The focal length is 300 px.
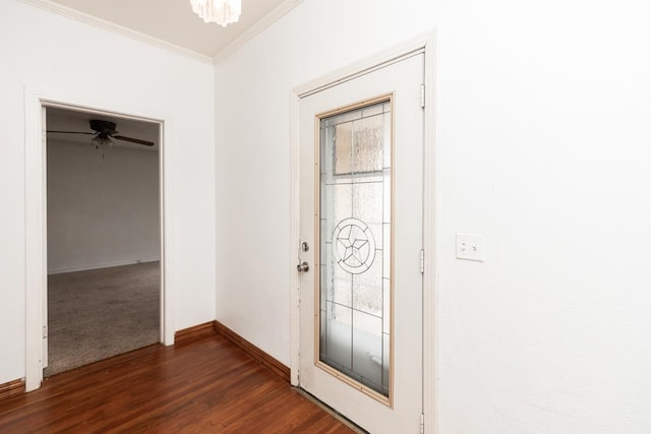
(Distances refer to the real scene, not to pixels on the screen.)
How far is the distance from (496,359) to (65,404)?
266 cm

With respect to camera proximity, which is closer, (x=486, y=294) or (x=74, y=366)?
(x=486, y=294)

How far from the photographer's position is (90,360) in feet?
8.46

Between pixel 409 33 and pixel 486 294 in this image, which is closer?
pixel 486 294

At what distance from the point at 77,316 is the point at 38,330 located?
5.17 ft

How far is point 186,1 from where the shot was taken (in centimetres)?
224

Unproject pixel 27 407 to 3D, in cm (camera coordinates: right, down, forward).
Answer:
(-196, 125, 200)

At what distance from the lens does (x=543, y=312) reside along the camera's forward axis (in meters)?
1.18

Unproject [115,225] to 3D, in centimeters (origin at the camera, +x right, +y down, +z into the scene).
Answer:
(-468, 18, 677)

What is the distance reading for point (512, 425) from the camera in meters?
1.26

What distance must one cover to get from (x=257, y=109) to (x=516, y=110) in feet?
6.54

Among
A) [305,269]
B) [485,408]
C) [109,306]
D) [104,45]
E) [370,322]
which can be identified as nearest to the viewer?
[485,408]

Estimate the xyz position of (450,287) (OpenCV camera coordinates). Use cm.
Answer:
(58, 33, 142)

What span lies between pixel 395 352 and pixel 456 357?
0.33 m

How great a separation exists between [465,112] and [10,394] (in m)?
3.37

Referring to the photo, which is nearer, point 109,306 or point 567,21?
point 567,21

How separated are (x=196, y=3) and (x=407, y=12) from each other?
3.37 feet

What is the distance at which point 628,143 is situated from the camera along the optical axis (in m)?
1.02

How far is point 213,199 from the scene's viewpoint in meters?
3.24

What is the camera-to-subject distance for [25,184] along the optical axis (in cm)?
219

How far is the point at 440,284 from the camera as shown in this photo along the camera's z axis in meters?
1.45

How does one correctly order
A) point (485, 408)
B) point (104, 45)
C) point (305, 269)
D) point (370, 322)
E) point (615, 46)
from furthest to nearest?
point (104, 45) → point (305, 269) → point (370, 322) → point (485, 408) → point (615, 46)

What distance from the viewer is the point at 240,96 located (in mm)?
2820
